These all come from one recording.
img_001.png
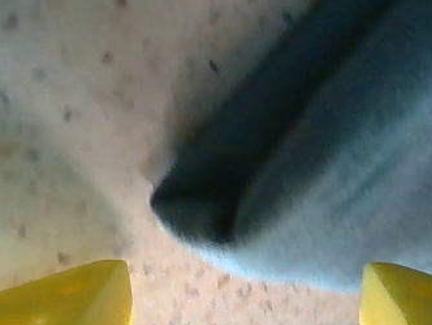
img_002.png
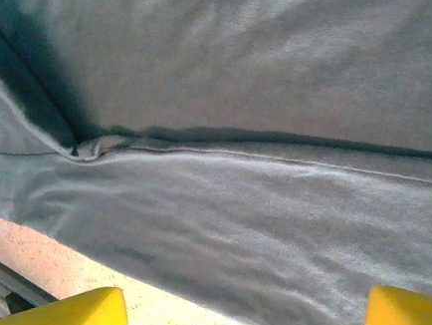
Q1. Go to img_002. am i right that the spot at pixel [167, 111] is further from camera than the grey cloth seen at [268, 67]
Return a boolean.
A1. true

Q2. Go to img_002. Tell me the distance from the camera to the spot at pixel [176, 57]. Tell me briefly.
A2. The spot at pixel [176, 57] sits about 225 mm away.

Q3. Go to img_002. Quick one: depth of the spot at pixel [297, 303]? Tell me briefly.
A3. Looks like 228 mm.

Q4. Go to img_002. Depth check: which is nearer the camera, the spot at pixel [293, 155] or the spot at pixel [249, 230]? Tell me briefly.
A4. Looks like the spot at pixel [293, 155].

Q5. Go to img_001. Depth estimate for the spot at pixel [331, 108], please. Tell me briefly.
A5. 84 mm, roughly.

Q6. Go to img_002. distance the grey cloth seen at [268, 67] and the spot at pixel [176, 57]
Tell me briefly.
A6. roughly 61 mm

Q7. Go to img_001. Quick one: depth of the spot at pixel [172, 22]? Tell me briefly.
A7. Roughly 70 mm from the viewpoint.

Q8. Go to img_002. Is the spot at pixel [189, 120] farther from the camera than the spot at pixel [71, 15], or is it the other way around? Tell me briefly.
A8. It would be the spot at pixel [71, 15].

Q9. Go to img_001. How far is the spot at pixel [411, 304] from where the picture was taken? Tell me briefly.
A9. Around 74 mm.

